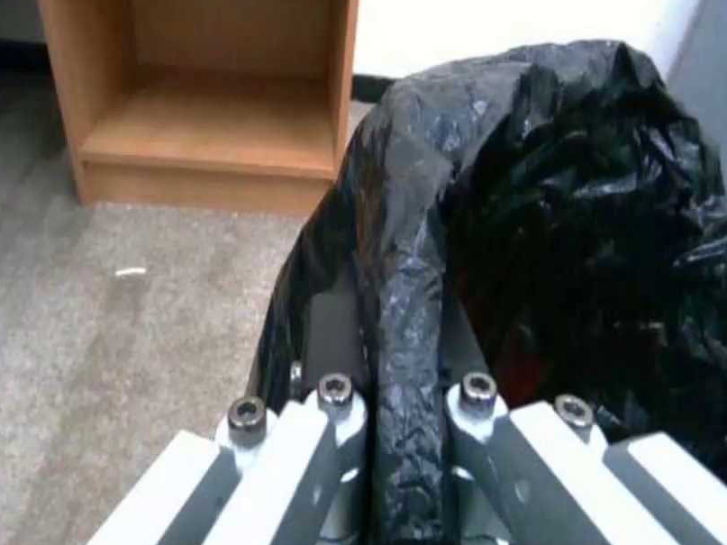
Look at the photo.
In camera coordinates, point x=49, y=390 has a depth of 435 mm.
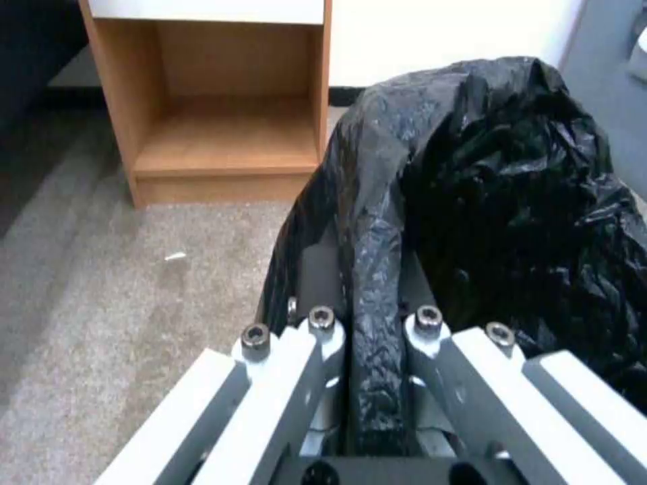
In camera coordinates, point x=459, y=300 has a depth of 235 mm.
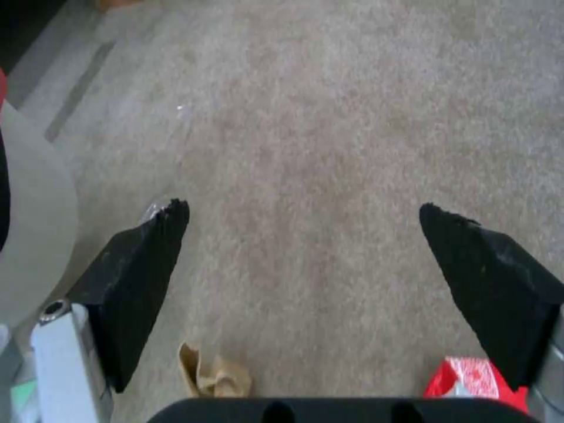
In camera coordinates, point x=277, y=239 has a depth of 368 mm.
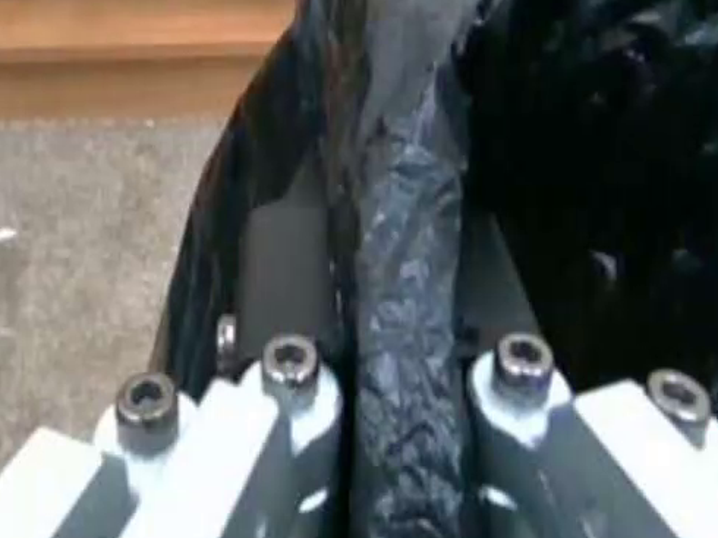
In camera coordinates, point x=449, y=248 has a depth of 103 mm.
